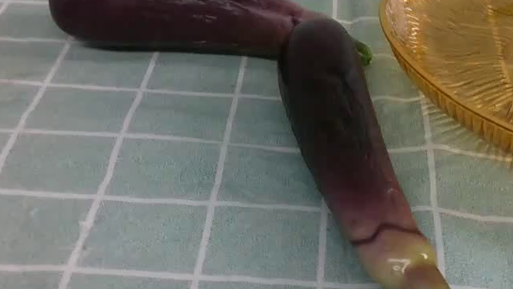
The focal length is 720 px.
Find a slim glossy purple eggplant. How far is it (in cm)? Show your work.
Position in the image: (321, 77)
Edge pixels: (319, 192), (391, 163)
Span in pixels = √((391 − 319)² + (192 − 163)²) = 78 px
Actual span ≈ 3.0 cm
Distance from the camera = focal length × actual span ÷ span in pixels = 720 × 3.0 ÷ 78 = 27.7 cm
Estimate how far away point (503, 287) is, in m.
0.275
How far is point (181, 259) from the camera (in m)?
0.278
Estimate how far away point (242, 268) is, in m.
0.276
